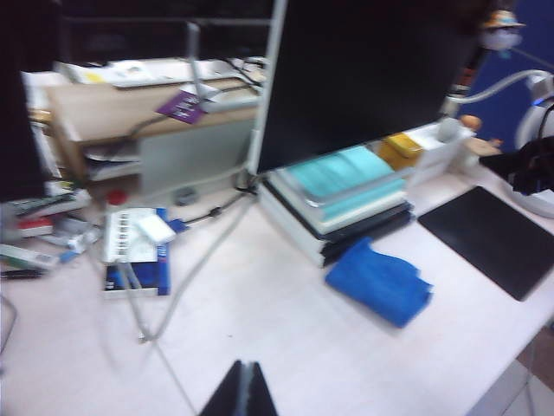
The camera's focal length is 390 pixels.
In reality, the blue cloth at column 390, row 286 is 0.171 m wide.
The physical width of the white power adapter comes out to 0.041 m.
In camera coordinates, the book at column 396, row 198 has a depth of 0.871 m.
